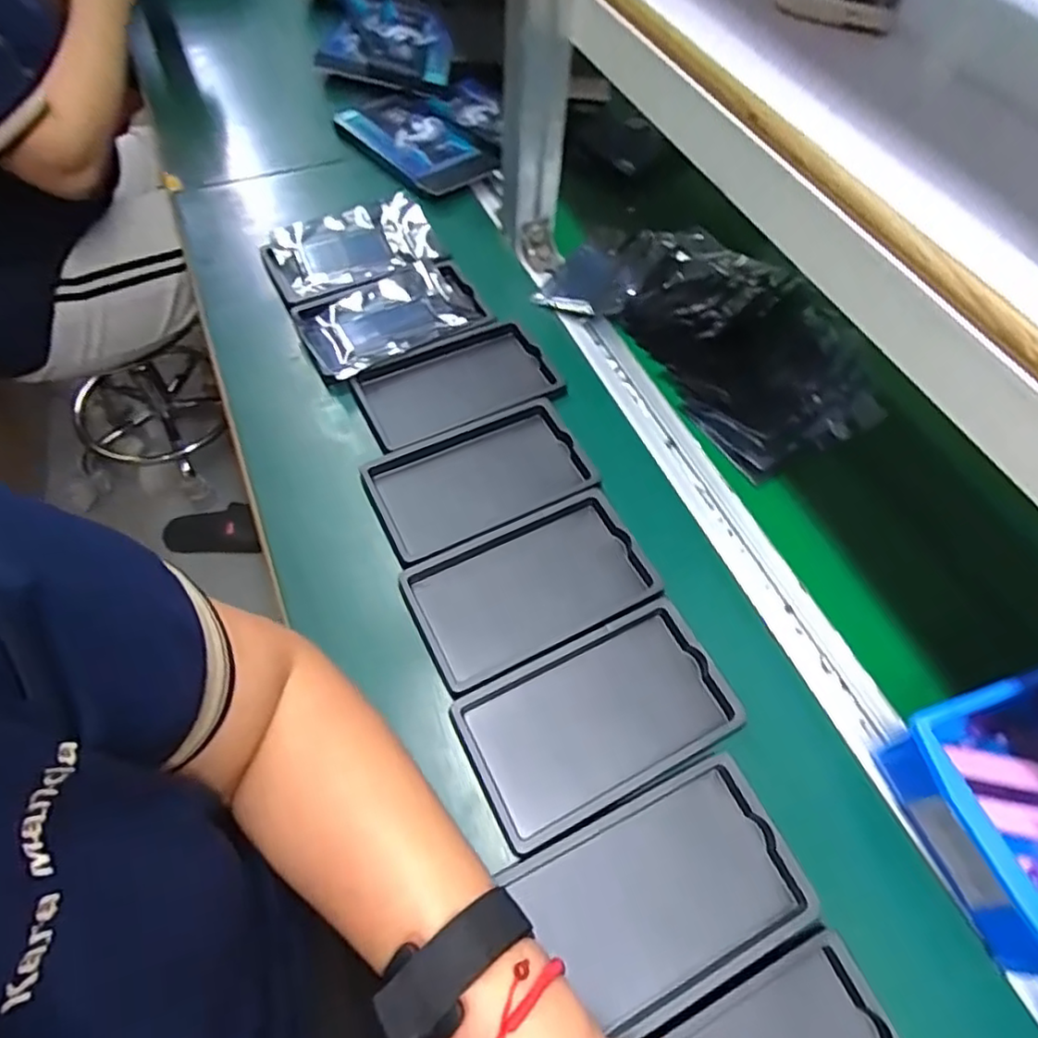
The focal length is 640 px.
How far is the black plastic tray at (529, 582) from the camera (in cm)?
42.9
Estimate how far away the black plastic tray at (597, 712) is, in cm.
39.1
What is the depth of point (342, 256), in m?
0.591
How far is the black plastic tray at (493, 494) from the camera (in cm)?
48.2
